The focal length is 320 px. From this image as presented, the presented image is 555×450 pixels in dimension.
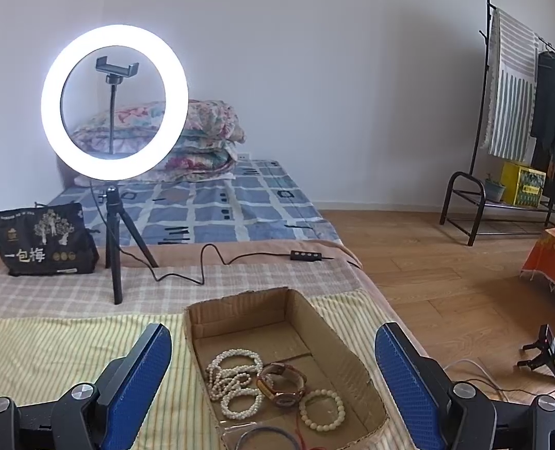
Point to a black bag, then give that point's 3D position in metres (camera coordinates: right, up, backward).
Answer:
[45, 241], at (-0.473, -0.028, -0.521)

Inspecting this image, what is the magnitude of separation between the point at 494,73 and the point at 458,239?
1.032 metres

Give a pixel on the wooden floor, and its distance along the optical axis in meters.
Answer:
[459,290], 1.178 meters

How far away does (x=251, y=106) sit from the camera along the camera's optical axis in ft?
5.410

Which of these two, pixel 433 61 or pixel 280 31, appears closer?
pixel 280 31

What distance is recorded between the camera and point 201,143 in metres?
1.198

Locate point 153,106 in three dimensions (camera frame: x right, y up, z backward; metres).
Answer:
(-0.490, 0.478, -1.142)

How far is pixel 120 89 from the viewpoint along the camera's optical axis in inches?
56.73

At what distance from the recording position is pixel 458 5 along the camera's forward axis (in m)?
1.519

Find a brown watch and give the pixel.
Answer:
(282, 384)

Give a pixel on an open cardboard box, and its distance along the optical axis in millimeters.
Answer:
(331, 360), 378 millimeters

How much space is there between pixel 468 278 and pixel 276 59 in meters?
1.482

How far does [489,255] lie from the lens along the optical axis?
151.1 centimetres

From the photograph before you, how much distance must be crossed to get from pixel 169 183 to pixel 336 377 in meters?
1.050

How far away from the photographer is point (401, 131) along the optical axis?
72.34 inches

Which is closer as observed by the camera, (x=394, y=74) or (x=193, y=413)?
(x=193, y=413)

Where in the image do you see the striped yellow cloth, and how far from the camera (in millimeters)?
[37, 353], 347 millimeters

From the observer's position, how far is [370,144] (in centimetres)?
184.3

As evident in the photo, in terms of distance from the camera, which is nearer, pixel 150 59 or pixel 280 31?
pixel 150 59

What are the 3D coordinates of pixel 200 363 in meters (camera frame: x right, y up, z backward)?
(-0.102, -0.183, -0.384)

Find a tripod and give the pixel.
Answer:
[114, 105]

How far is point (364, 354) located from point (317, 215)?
605 millimetres

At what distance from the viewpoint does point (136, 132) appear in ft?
3.643
